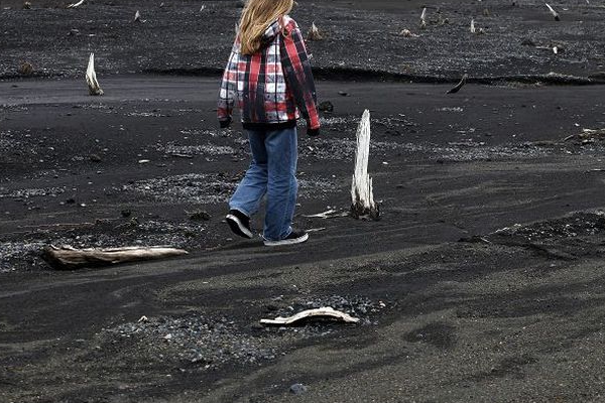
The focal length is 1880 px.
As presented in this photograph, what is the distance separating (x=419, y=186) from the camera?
1868 centimetres

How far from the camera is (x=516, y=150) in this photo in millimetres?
23268

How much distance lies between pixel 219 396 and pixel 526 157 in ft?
46.0

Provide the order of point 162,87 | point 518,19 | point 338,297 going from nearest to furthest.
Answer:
point 338,297 < point 162,87 < point 518,19

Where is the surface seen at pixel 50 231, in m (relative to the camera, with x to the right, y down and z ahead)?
(-1.98, 0.23, 14.78)

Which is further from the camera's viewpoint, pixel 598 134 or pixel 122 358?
pixel 598 134

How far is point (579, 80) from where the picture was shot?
33.5 m

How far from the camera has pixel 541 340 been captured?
32.6ft

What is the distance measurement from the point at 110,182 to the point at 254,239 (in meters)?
4.86

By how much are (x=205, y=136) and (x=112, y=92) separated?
21.9 ft

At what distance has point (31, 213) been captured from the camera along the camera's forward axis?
651 inches

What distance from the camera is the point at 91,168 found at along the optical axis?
2036 cm

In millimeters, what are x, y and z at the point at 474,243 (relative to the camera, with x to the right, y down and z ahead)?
(1242, 302, 13624)

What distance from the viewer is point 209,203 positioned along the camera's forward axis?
17378mm

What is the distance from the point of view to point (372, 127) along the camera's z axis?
2494 centimetres

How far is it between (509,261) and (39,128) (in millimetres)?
11165

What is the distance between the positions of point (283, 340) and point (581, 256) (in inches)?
148

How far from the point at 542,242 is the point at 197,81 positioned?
20.1 metres

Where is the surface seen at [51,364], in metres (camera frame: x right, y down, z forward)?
(-1.23, 0.80, 9.27)

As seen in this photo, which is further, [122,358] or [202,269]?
[202,269]

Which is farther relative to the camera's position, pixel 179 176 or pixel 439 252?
pixel 179 176

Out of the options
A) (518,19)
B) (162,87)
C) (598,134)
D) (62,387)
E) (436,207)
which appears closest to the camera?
(62,387)

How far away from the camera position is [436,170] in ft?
66.4
